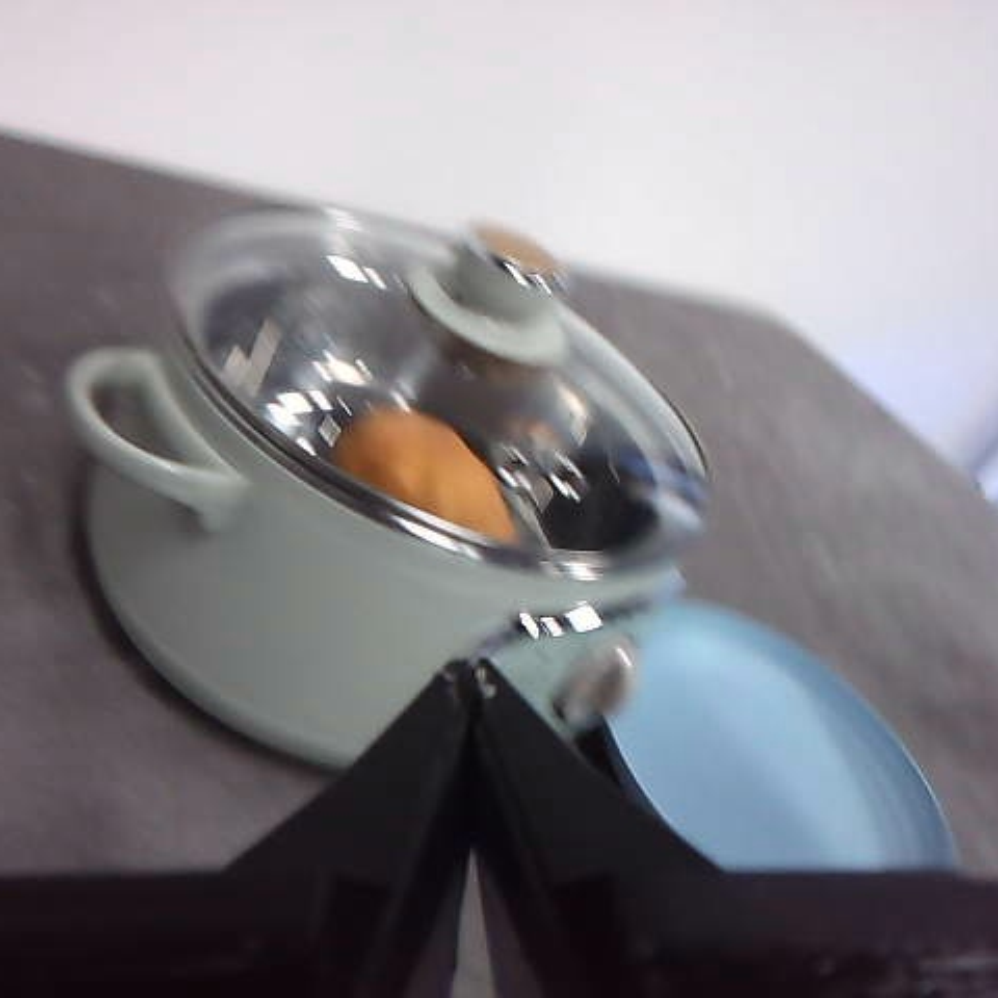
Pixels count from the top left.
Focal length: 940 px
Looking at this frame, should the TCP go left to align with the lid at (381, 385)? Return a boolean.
True
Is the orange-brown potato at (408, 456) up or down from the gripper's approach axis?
down
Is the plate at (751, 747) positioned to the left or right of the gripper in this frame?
right
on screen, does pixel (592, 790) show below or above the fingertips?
Below
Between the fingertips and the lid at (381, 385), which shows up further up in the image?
The lid at (381, 385)
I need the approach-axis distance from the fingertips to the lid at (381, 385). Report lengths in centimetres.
31.9
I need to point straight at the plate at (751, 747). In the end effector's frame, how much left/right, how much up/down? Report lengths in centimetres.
14.5 right / 21.7 down
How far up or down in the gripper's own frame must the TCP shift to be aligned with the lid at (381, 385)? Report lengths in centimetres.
3.3 down
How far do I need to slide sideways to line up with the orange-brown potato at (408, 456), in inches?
1.0 left
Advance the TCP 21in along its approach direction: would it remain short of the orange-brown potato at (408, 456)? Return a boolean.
False
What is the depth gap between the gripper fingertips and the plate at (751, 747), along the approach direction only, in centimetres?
29.5
